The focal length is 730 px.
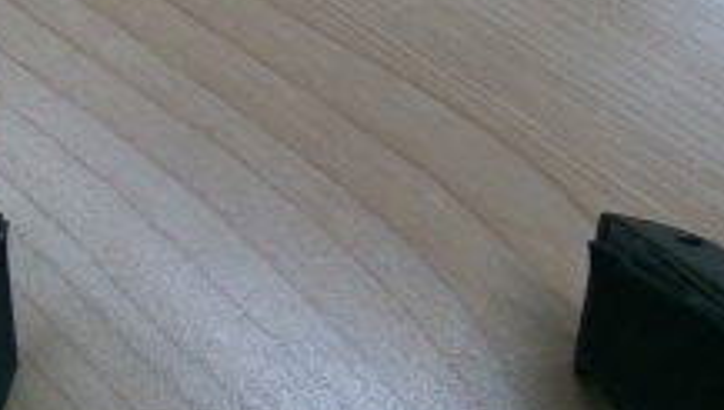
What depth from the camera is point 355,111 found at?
0.412ft

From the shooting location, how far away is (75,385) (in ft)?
0.315

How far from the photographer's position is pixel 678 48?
142mm

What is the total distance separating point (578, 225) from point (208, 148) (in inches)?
2.36

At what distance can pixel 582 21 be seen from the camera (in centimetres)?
14.2

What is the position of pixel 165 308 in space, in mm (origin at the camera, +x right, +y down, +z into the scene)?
(-29, 15, 104)

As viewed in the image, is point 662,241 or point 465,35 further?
point 465,35

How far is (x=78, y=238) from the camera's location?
0.107 meters

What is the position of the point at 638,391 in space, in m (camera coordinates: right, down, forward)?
(0.029, 0.020, 0.082)

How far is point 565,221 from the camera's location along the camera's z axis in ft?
0.396

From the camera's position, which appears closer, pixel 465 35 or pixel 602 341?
pixel 602 341

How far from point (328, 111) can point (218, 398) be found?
5.2 centimetres

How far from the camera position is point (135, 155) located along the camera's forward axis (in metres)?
0.115

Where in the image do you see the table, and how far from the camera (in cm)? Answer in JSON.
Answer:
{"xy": [245, 65], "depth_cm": 12.7}

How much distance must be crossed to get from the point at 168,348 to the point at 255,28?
62mm

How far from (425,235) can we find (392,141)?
0.69 inches

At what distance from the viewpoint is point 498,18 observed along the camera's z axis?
0.460ft

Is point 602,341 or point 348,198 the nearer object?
point 602,341
